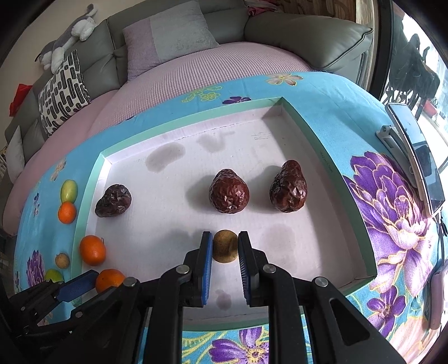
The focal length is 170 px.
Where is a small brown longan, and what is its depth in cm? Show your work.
Location: (224, 246)
Endpoints: (225, 229), (225, 263)
Apparent size = 263 - 229 = 34 px
Actual size ~ 2.7 cm
Distance from the camera = focal length * actual size / apparent size = 170 * 2.7 / 34 = 13.5 cm
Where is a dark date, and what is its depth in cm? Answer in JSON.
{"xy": [113, 200], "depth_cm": 16.0}
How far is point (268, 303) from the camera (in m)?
0.066
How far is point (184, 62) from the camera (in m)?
0.440
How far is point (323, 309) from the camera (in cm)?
4.8
